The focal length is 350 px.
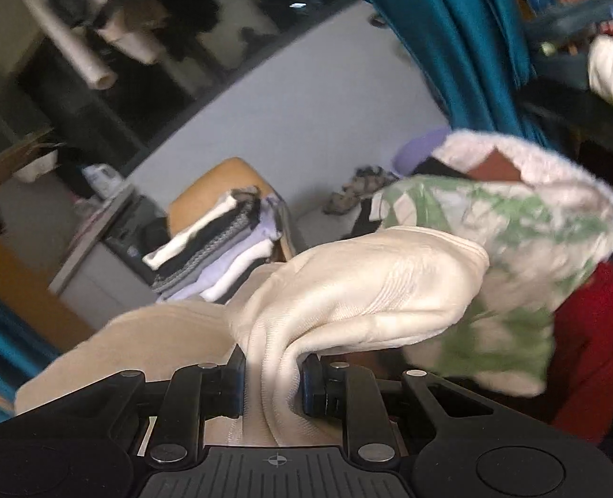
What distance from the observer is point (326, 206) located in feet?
7.357

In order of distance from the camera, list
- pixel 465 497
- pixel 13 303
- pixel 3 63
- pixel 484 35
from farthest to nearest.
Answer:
pixel 3 63 → pixel 13 303 → pixel 484 35 → pixel 465 497

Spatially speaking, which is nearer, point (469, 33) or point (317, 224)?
point (469, 33)

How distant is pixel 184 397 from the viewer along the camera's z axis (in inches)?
2.89

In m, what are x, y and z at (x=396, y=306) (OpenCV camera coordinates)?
(0.033, 0.020, 0.124)

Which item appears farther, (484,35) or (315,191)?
(315,191)

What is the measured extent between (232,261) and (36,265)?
141.6 centimetres

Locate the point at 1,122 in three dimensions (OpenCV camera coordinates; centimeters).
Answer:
(-200.5, -90.3, 161.3)

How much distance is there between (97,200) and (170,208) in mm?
1486

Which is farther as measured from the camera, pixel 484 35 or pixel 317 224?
pixel 317 224

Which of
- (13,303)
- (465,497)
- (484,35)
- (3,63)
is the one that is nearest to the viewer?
(465,497)

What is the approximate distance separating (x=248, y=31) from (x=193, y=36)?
331 mm

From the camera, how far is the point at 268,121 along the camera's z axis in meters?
2.006

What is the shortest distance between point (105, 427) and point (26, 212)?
7.866ft

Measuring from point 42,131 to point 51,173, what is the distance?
36.4cm

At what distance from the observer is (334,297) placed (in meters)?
0.119

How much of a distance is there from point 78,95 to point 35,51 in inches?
22.13

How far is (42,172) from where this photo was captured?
79.13 inches

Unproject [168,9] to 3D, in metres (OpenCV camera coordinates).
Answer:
(-0.776, -1.470, 1.668)

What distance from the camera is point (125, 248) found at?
2093mm

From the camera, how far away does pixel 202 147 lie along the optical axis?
2.052m

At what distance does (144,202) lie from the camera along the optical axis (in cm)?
221.3

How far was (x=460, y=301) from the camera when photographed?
4.93 inches
